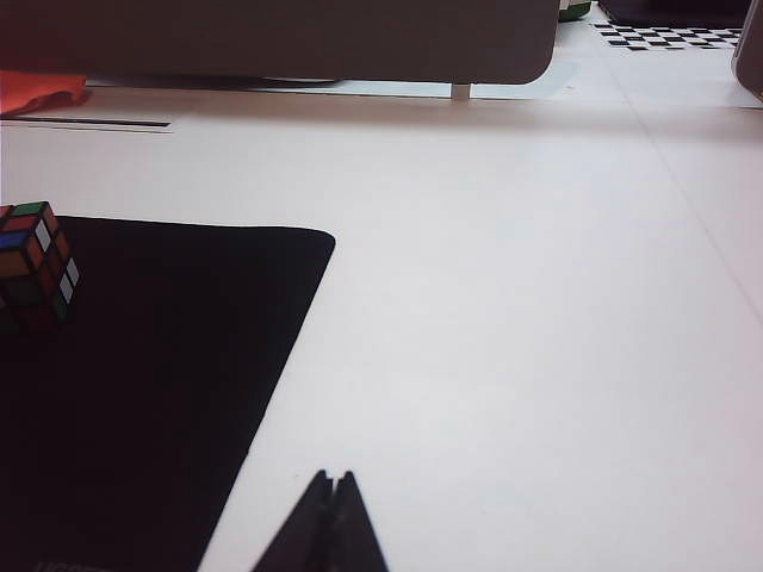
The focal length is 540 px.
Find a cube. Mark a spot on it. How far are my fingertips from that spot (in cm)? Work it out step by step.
Where the fingertips would meet: at (337, 495), depth ≈ 9.6 cm
Cube: at (38, 268), depth ≈ 30.6 cm
Forward = object depth − fingertip depth = 30.6 − 9.6 = 21.0 cm
Right of the fingertips ≈ -18.7 cm
Down from the fingertips ≈ -4.6 cm
Total distance = √(forward² + right² + down²) = √(21.0² + (-18.7)² + (-4.6)²) = 28.5 cm
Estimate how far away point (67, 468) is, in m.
0.245
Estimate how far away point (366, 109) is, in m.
0.649
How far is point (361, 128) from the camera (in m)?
0.601
